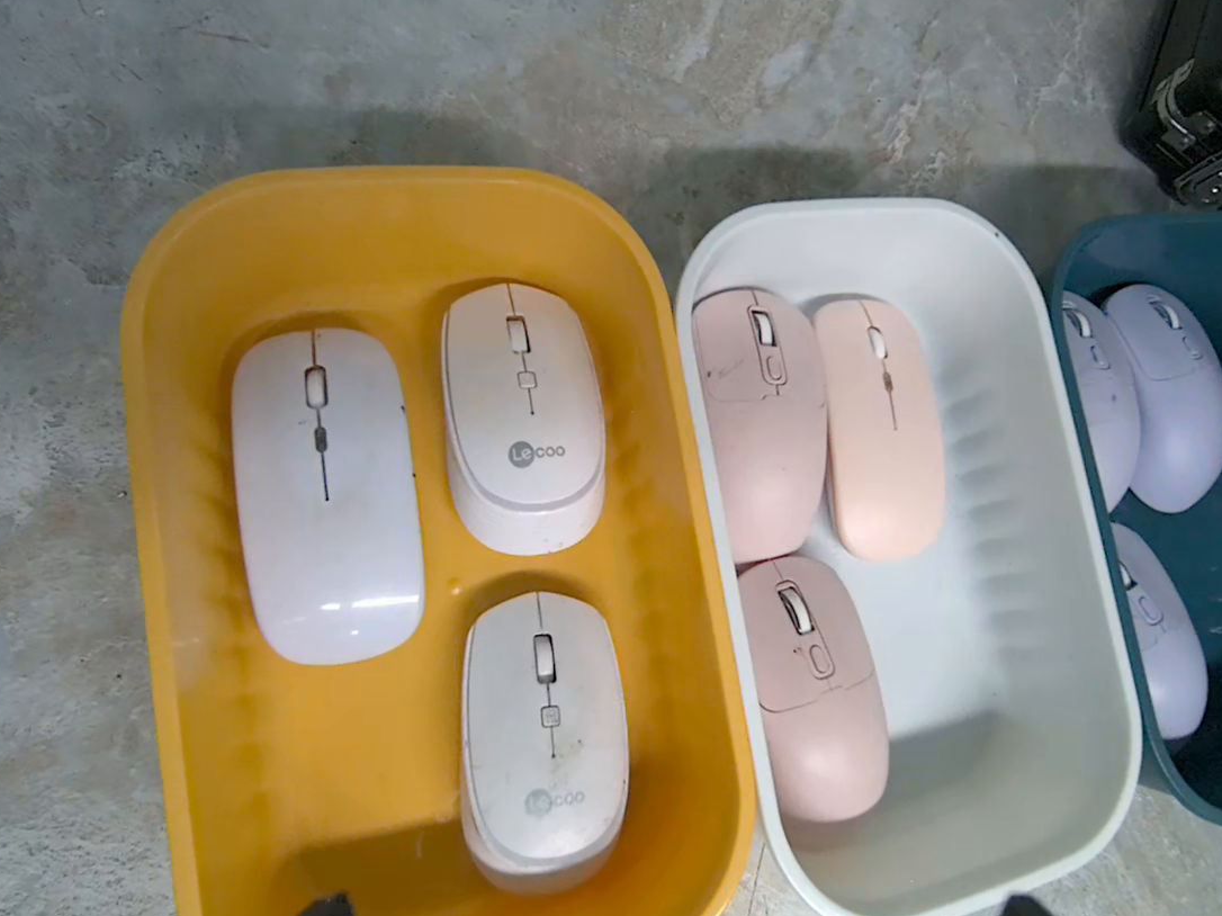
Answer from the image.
Input: For the off-white mice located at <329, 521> to come early in a sideways sweep across the picture, which side should the sweep start on, left or right?
Output: left
Input: If the yellow plastic tub located at <306, 760> were set centered on the off-white mice, would some of the off-white mice still show around it when seen from above?
Output: no
Input: Which of the off-white mice or the yellow plastic tub located at <306, 760> would leave more free room in a box after being packed?
Output: the off-white mice
